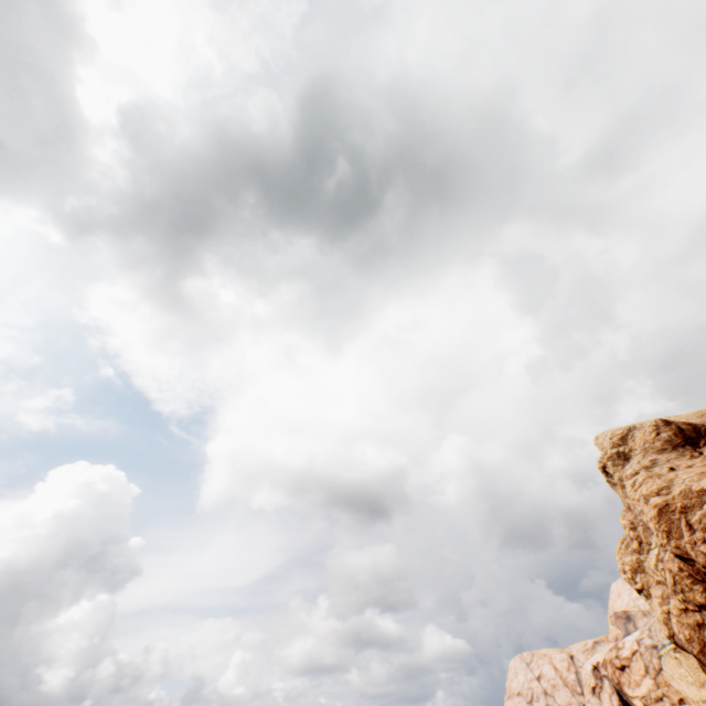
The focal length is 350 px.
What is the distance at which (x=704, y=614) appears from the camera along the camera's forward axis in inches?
884

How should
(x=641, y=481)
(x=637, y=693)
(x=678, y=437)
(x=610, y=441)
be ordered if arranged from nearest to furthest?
(x=641, y=481) < (x=678, y=437) < (x=610, y=441) < (x=637, y=693)

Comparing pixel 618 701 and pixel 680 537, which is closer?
pixel 680 537

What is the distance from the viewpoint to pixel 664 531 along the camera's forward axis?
2412 centimetres

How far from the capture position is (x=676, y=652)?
60.8 m

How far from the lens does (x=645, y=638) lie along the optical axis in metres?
77.8

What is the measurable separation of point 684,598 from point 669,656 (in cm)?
6438

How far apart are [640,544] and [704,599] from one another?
6113 millimetres

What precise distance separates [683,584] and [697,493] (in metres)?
6.06

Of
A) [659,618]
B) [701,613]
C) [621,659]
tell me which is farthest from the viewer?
[621,659]

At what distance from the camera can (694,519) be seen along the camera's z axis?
2305 cm

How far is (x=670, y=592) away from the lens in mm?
24344

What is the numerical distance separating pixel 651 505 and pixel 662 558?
4.78 meters

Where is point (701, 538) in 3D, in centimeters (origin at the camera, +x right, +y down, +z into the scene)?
(2215, 1183, 2247)

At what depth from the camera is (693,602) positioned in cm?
2294

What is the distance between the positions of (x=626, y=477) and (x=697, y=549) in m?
13.6

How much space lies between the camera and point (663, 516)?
24.4 m

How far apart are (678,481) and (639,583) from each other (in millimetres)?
8753

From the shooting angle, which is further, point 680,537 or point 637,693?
point 637,693

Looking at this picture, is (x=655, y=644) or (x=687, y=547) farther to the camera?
(x=655, y=644)

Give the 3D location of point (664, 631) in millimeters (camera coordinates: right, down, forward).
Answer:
(22112, 19764, 25047)

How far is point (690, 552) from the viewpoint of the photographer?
74.9ft

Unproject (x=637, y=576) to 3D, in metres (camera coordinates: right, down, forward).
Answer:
(22.87, 17.99, 28.42)
